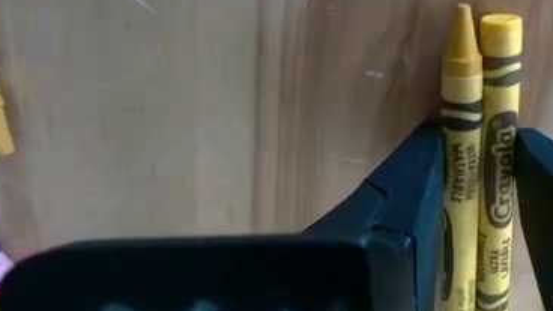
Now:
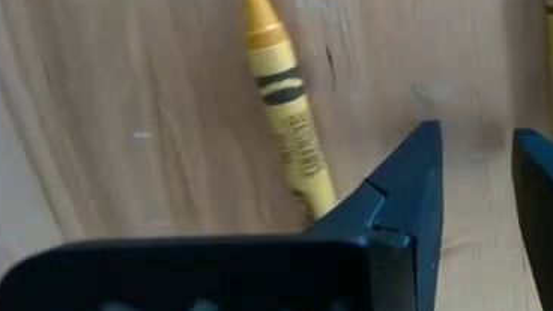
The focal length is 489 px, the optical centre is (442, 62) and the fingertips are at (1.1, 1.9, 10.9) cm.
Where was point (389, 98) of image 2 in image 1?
out of view
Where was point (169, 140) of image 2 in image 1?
[399, 82]
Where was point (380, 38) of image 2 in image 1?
out of view
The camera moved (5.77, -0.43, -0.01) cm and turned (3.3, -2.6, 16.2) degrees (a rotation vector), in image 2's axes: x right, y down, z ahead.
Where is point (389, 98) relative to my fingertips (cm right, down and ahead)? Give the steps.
Match in image 1: out of view, so can't triangulate
Estimated depth ~ 10.7 cm
Right of the camera = (x - centre x) * depth / focal length = (389 - 442) * 10.7 / 489 = -1.2 cm
Down from the camera = (y - centre y) * depth / focal length = (98 - 62) * 10.7 / 489 = 0.8 cm
Offset = (right, down, depth) - fingertips = (-1.2, 0.8, 10.7) - (1.1, 1.9, 10.9) = (-2.3, -1.1, -0.2) cm
Between the fingers? maybe
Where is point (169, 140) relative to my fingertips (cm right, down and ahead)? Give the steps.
Match in image 1: (399, 82)
Lens distortion: small
With the camera's turn undone = (399, 82) rotated by (-3.3, 2.6, -16.2) degrees = (432, 118)
Shift in x = 432 - 169 = 263 px
Pixels from centre = 432 - 442 = -10 px
Depth = (focal length * move right - pixels from centre * move ahead) / shift = (489 * 5.77 - (-10) * (-0.01)) / 263 = (2821.53 - 0.1) / 263 = 2821.43 / 263 = 10.7 cm
Right of the camera = (x - centre x) * depth / focal length = (169 - 442) * 10.7 / 489 = -6.0 cm
Down from the camera = (y - centre y) * depth / focal length = (140 - 62) * 10.7 / 489 = 1.7 cm
Offset = (right, down, depth) - fingertips = (-6.0, 1.7, 10.7) - (1.1, 1.9, 10.9) = (-7.1, -0.2, -0.2) cm
Between the fingers? no
